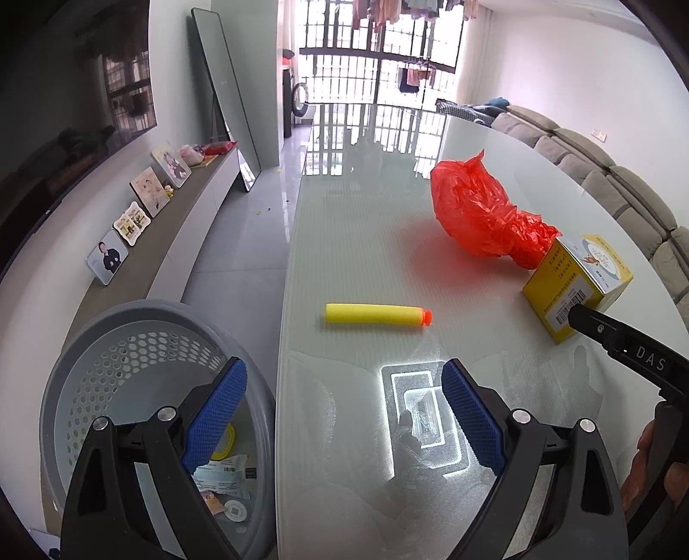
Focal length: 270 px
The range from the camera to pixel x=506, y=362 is 156mm.
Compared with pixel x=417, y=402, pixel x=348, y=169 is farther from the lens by 206mm.
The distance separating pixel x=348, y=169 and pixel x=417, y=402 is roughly 314mm.
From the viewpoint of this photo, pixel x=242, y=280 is 1175mm away.
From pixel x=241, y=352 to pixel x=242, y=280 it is 1080mm.
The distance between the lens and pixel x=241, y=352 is 175mm.
